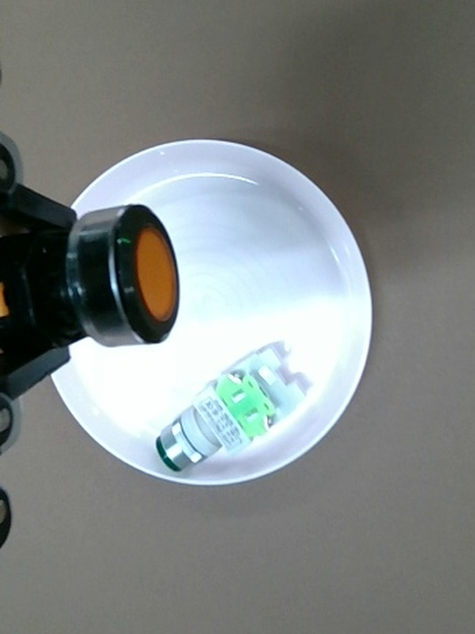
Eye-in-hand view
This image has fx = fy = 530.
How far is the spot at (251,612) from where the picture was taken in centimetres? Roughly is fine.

30 cm

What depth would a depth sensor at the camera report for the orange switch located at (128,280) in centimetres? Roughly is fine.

12 cm

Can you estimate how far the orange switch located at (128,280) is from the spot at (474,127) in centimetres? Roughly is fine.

22 cm

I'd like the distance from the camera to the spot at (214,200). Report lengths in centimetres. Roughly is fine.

29 cm

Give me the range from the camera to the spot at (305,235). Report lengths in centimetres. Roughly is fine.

28 cm

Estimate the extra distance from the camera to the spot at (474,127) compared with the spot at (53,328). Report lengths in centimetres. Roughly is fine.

13 cm

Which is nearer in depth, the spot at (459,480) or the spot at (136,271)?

The spot at (136,271)

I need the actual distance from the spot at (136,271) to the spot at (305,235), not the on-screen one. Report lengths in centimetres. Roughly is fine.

17 cm

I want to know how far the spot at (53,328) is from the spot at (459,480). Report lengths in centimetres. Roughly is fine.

23 cm

